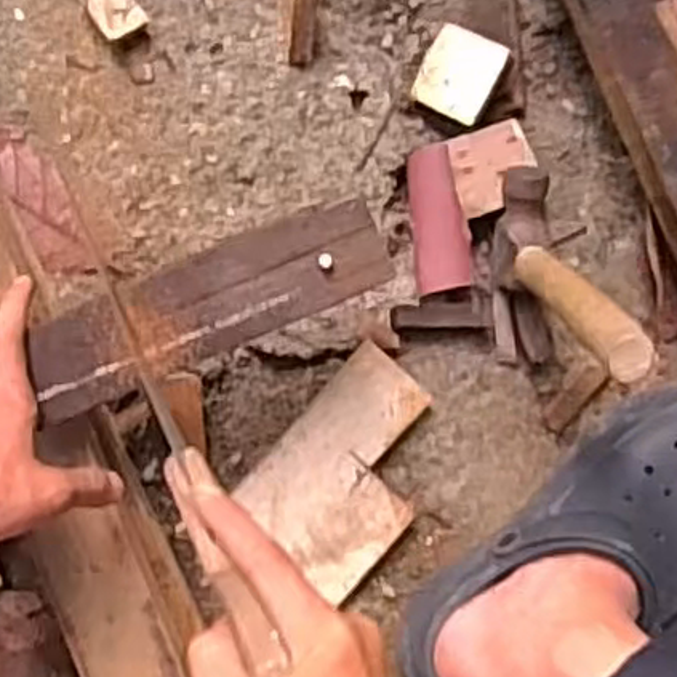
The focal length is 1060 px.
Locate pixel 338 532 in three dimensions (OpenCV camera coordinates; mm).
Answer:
(-2, 128, 716)

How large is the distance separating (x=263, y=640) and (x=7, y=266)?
0.287m

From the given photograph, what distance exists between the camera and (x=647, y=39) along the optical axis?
0.703 metres

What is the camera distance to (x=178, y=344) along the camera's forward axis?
22.67 inches

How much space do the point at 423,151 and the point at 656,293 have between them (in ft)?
0.614

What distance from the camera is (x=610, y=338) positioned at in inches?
22.79

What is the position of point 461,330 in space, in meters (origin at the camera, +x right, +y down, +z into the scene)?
(0.082, -0.006, 0.745)

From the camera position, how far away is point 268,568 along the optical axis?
1.464 feet

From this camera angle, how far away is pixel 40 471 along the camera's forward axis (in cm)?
51.8

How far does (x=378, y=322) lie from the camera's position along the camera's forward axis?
0.729 meters

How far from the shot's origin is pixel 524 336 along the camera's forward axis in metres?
0.764

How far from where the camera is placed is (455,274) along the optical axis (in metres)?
0.735

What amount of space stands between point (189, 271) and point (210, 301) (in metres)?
0.020

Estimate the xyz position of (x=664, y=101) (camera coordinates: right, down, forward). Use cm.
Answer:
(20.4, -15.2, 70.4)

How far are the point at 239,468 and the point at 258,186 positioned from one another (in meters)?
0.194

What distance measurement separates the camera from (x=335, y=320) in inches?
28.64
